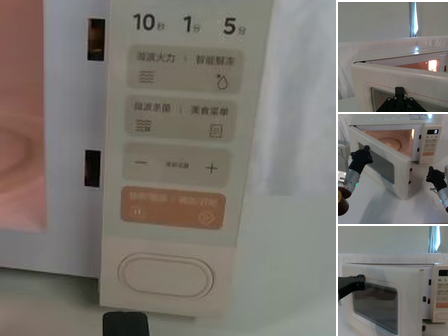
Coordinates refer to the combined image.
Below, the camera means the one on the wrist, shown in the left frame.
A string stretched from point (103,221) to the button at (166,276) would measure 5 centimeters.
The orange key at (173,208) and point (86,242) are 6 centimeters apart.
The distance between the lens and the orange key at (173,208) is 28 centimeters.
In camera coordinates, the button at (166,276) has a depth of 29 centimeters.
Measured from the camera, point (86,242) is 30 centimeters away.
